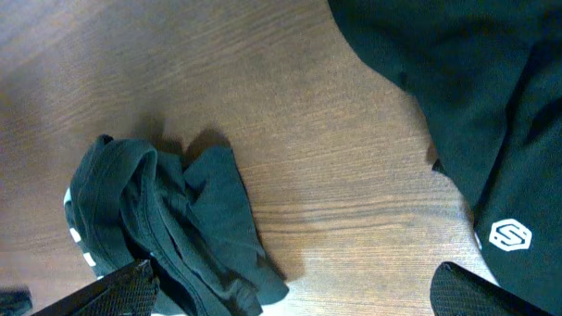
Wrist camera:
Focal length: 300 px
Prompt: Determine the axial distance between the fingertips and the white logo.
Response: 8.7cm along the approach axis.

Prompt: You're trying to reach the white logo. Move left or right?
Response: It's right for the white logo.

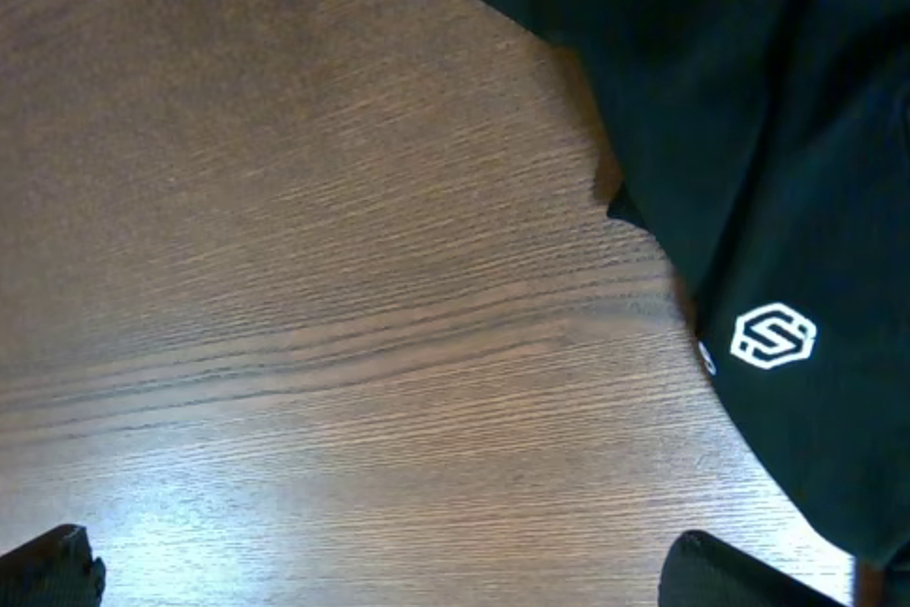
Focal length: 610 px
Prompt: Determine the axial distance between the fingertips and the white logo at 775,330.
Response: 10.1cm along the approach axis.

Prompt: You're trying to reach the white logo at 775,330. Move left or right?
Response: It's right for the white logo at 775,330.

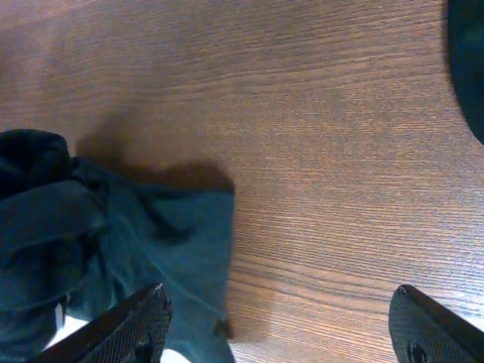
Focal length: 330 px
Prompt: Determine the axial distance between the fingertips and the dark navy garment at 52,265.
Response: 11.9cm along the approach axis.

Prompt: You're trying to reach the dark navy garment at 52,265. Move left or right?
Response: It's left for the dark navy garment at 52,265.

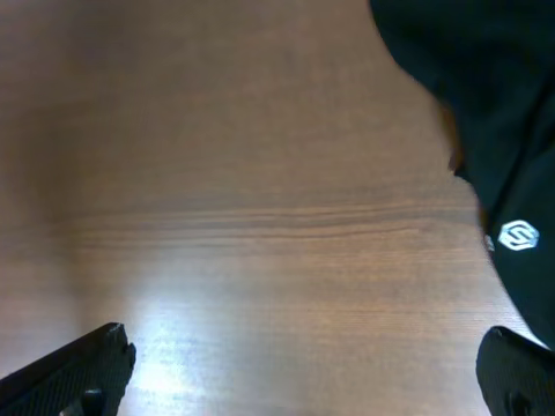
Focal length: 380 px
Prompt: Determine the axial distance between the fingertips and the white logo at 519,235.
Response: 16.7cm along the approach axis.

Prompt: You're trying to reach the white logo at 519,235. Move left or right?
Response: It's right for the white logo at 519,235.

